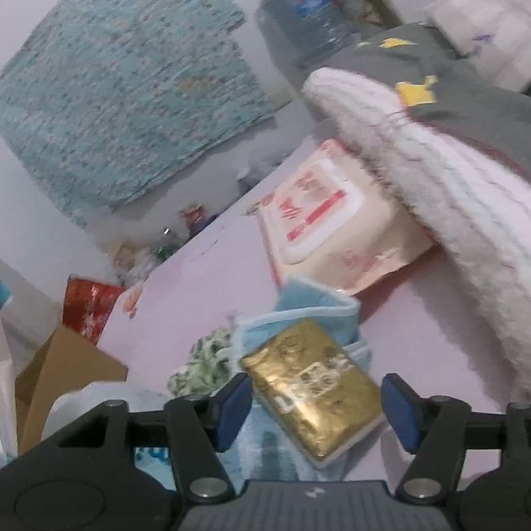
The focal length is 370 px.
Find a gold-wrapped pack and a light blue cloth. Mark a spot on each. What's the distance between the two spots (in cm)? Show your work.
Gold-wrapped pack: at (324, 402), depth ≈ 18.9 cm
Light blue cloth: at (114, 95), depth ≈ 129.9 cm
Offset in the image plane ≈ 137.7 cm
Depth offset = 129.9 - 18.9 = 111.0 cm
Distance = √(offset in the image plane² + depth offset²) = √(137.7² + 111.0²) = 176.9 cm
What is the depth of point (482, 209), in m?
0.160
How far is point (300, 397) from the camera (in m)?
0.189
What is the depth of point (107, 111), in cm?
132.1
